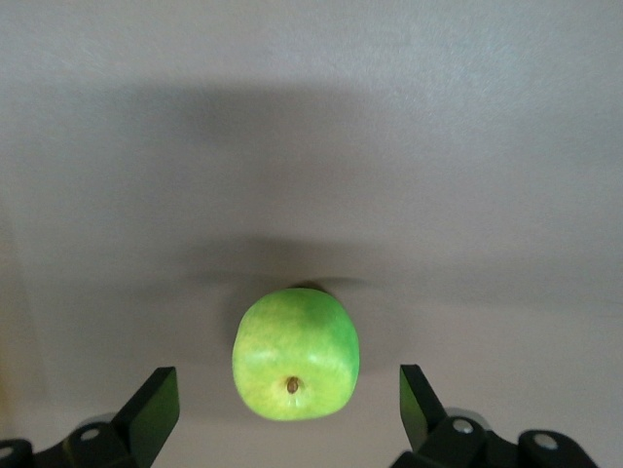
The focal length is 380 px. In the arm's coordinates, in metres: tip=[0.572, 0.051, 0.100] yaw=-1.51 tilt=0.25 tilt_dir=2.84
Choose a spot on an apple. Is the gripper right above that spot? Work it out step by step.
Apple: at (295, 356)
Spot straight below the gripper: (304, 297)
Error right in the image: about -0.002 m
Error up in the image: about -0.020 m
Image right, in the arm's axes = (cos(yaw), sin(yaw)) = (cos(-1.51), sin(-1.51)) = (0.061, -0.998)
Image up, in the arm's axes = (-sin(yaw), cos(yaw)) = (0.998, 0.061)
Move = error right * image right + error up * image up = -0.002 * (0.061, -0.998) + (-0.020) * (0.998, 0.061) = (-0.020, 0.001) m
New position = tip + move = (0.572, 0.051) + (-0.020, 0.001) = (0.552, 0.052) m
Length of the move = sqrt((-0.020)^2 + 0.001^2) = 0.02002 m
Lined up (within 0.02 m)? 0.02002 >= 0.02, so no
